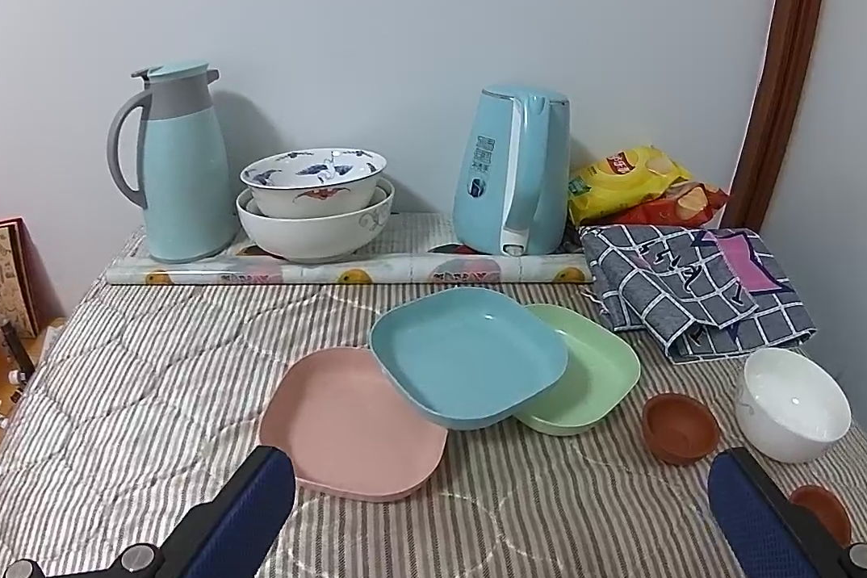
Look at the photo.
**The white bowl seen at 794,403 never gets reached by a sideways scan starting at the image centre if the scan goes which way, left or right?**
Left

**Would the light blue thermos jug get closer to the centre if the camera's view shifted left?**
Yes

